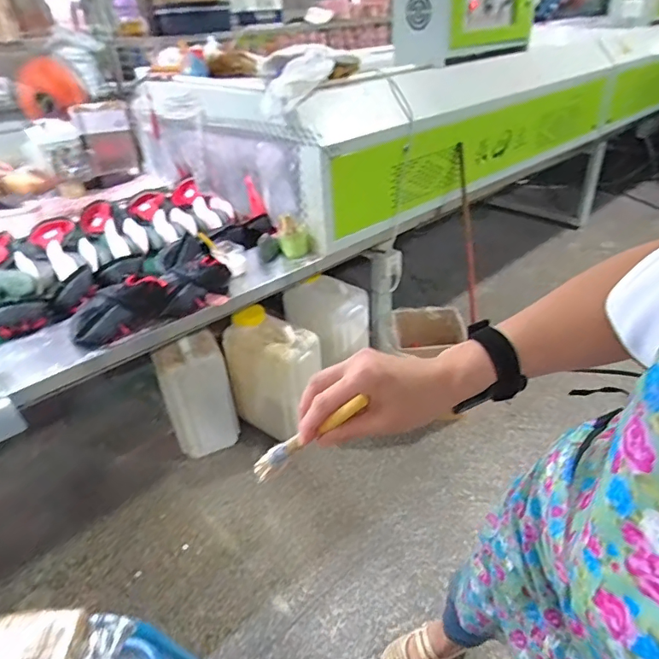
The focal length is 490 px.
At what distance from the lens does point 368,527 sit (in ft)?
5.148

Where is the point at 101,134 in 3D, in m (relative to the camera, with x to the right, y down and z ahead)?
(-0.984, -0.841, 2.120)

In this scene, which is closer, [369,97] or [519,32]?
[369,97]

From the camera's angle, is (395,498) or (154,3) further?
(154,3)

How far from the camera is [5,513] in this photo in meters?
1.663

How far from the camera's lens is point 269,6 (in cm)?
231.4

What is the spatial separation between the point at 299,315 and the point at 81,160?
113.4 centimetres

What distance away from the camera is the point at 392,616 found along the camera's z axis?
129.8cm

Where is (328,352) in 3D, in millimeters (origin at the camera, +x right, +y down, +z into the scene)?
(-5, 96, 2016)

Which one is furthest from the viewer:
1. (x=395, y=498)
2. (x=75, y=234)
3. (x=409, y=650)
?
(x=75, y=234)

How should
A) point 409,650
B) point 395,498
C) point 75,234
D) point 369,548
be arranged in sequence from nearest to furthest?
point 409,650 < point 369,548 < point 395,498 < point 75,234

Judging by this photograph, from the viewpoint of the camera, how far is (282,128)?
1412 mm

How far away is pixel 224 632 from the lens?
1301 mm

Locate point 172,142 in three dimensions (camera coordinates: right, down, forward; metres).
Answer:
(-0.639, -0.764, 2.006)

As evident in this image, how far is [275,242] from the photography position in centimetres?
159.5

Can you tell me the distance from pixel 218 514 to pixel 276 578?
1.061 ft

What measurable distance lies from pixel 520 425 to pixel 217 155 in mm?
1503

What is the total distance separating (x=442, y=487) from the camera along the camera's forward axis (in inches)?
63.62

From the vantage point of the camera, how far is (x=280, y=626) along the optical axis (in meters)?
1.300

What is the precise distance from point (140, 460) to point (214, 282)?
0.867 m

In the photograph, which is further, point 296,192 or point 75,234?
point 75,234

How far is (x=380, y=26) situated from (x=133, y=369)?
205.4cm

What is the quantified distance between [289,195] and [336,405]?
126.7 cm
